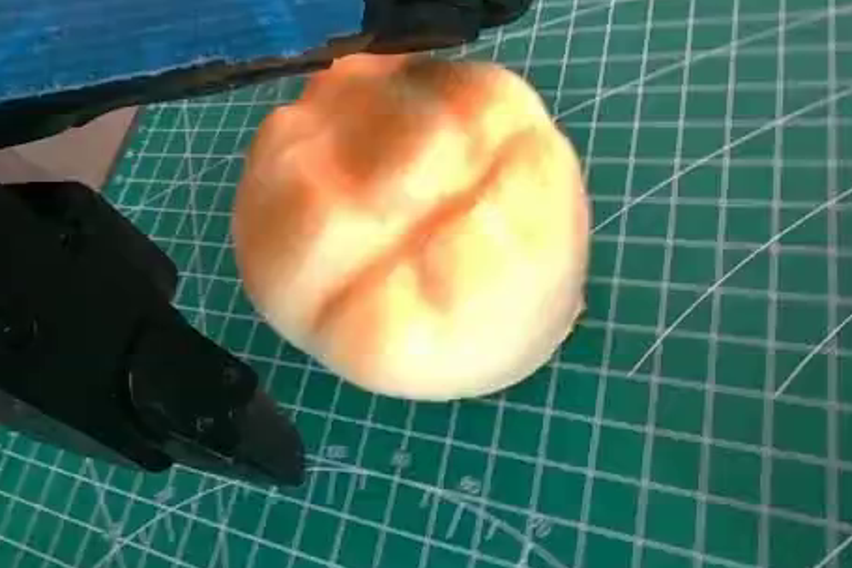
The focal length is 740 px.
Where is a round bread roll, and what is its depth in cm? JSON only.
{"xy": [412, 220], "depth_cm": 13.6}
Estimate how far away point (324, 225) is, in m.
0.141
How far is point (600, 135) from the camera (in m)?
0.171
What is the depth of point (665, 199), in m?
0.157
